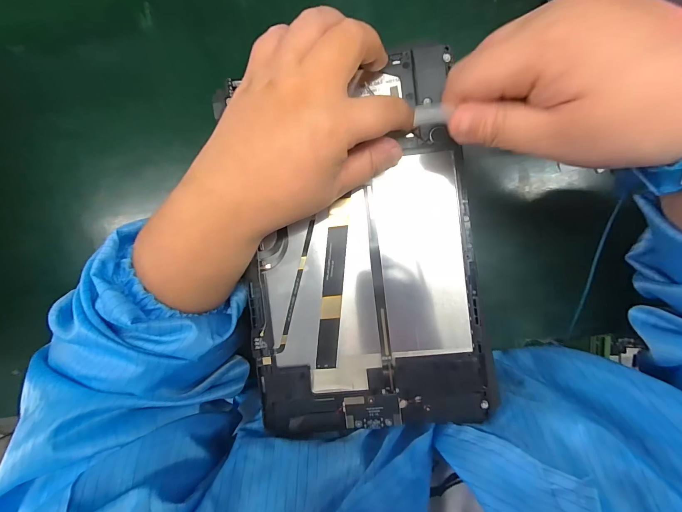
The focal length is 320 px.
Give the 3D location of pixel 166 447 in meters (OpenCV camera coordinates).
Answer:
(-0.105, 0.115, 0.192)

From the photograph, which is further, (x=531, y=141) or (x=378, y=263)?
(x=378, y=263)

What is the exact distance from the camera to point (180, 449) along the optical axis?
0.197 meters

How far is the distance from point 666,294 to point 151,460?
0.331 metres

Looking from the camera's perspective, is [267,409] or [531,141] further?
[267,409]

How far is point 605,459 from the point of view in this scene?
170 mm

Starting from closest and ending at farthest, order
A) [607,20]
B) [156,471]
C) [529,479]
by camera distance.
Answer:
[607,20] < [529,479] < [156,471]

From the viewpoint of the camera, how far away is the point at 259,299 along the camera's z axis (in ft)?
0.699

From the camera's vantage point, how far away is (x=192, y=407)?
228mm

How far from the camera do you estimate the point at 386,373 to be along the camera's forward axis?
203 millimetres

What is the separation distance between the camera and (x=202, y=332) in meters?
0.183

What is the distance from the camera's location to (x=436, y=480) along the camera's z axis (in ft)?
0.641

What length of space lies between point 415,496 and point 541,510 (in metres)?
0.059

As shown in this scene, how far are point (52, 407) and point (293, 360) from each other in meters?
0.133

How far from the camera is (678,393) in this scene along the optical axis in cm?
18.2

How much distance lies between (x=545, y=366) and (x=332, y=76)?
0.264 m

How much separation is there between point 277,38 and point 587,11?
137mm

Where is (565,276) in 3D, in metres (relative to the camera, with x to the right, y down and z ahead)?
(0.192, 0.017, 0.275)

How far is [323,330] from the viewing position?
21.3cm

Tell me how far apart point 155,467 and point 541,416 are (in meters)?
0.230

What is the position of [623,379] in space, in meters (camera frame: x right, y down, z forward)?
(0.179, 0.078, 0.203)

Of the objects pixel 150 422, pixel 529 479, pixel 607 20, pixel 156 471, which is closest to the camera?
pixel 607 20

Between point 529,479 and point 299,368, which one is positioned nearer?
point 529,479
